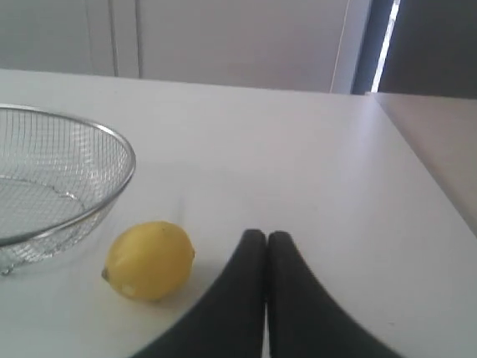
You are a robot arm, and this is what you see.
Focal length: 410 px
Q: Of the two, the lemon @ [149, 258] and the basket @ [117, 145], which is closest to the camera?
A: The lemon.
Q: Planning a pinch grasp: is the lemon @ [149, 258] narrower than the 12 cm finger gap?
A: Yes.
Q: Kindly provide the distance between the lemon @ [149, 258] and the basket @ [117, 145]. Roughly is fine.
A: 15 cm.
